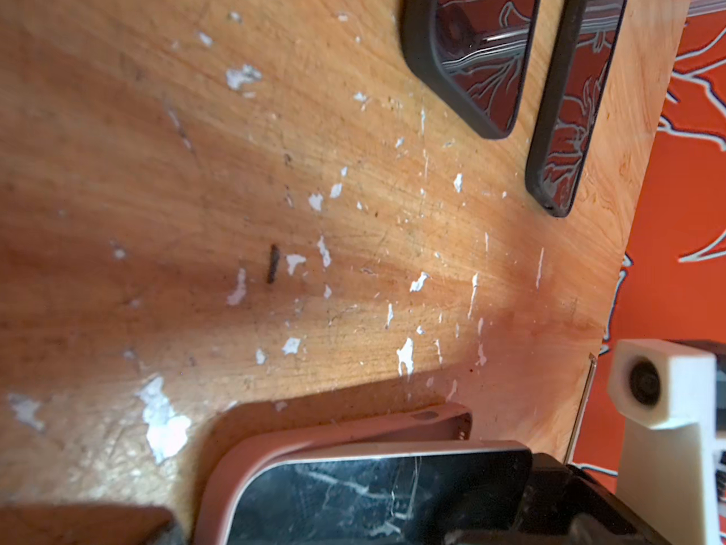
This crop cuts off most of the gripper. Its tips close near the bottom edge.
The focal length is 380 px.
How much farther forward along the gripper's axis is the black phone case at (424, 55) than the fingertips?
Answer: Looks like 7.6 centimeters.
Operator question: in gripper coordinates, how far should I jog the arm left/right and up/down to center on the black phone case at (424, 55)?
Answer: Move 1.8 centimeters to the right and 10.3 centimeters up.
